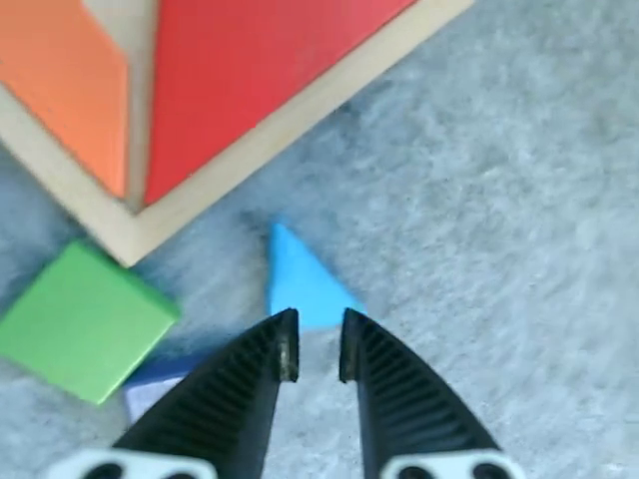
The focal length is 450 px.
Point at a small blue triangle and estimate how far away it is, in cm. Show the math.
Pixel: (303, 284)
Endpoints: (270, 313), (322, 264)
Apparent span = sqrt((322 - 270)^2 + (313 - 264)^2) = 71 px
True span ≈ 2.2 cm
Distance = focal length * true span / apparent span = 450 * 2.2 / 71 = 13.9 cm
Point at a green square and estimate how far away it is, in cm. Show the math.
Pixel: (87, 321)
Endpoints: (42, 375), (129, 271)
Apparent span = sqrt((129 - 42)^2 + (375 - 271)^2) = 136 px
True span ≈ 3.6 cm
Distance = focal length * true span / apparent span = 450 * 3.6 / 136 = 11.9 cm
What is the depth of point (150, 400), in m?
0.132
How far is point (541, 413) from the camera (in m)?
0.190
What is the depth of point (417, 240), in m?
0.151
